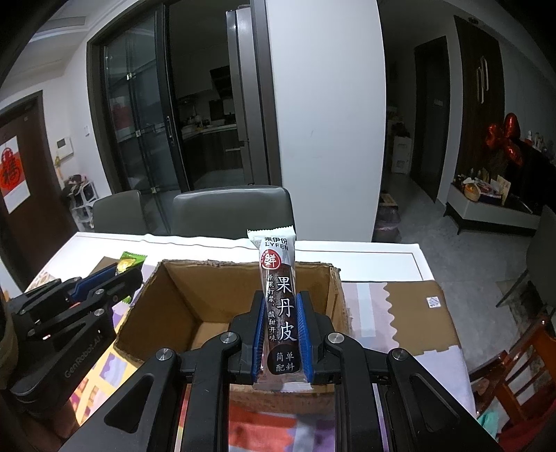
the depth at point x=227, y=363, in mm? roughly 64 millimeters
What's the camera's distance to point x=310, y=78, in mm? roughly 868 millimeters
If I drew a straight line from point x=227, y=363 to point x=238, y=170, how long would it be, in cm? roughly 345.8 centimeters
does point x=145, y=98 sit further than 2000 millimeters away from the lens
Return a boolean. false
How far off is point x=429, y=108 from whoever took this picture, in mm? roughly 1917 millimeters
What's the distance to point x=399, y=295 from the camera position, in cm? roughly 36.6 centimeters
